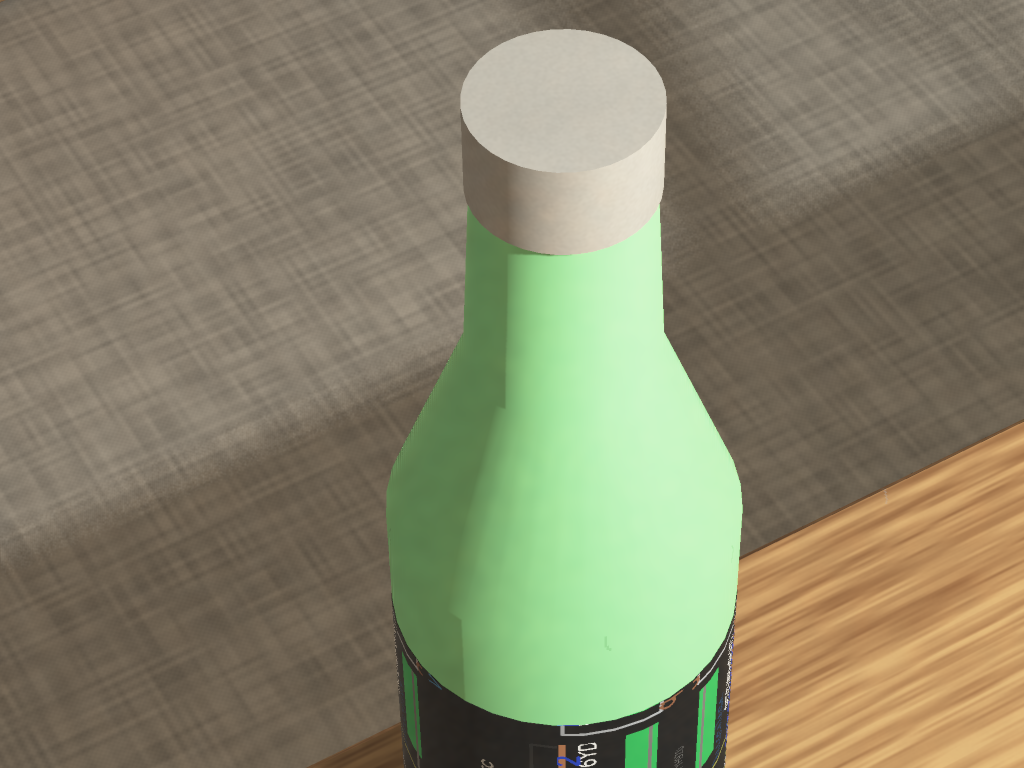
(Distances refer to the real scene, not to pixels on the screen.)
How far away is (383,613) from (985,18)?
0.520 meters

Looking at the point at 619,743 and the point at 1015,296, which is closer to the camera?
the point at 619,743

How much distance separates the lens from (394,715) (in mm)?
1390

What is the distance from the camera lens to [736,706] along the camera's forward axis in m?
0.650

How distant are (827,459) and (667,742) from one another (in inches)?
38.22

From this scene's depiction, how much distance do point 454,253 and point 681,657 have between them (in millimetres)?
1079

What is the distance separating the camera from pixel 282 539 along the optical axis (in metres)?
1.457

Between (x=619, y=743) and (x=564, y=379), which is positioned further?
(x=619, y=743)

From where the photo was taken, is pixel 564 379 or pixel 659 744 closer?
pixel 564 379

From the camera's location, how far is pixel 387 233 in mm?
1589

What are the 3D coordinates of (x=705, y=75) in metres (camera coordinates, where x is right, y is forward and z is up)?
(0.106, 1.663, 0.169)

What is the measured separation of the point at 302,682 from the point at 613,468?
94.0cm

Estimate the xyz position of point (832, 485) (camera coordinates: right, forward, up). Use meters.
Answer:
(0.155, 1.474, -0.049)

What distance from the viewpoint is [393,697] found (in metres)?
1.396

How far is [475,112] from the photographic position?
439 mm

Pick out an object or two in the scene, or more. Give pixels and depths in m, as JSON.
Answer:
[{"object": "bottle", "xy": [564, 450], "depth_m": 0.474}]

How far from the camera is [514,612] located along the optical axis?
1.608 feet

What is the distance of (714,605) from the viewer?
1.659 ft
